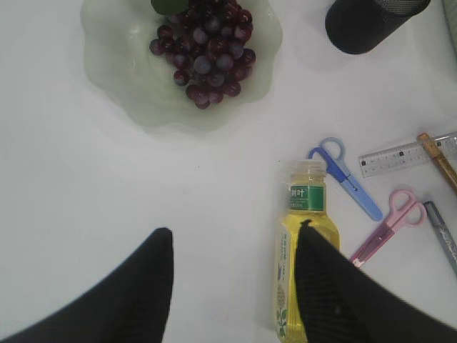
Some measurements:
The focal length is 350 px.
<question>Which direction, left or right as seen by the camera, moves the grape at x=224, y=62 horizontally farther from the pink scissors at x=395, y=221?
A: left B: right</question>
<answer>A</answer>
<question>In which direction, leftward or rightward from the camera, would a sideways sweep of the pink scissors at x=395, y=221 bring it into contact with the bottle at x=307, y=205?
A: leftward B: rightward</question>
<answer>A</answer>
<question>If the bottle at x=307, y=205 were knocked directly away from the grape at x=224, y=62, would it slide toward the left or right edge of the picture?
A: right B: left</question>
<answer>A</answer>
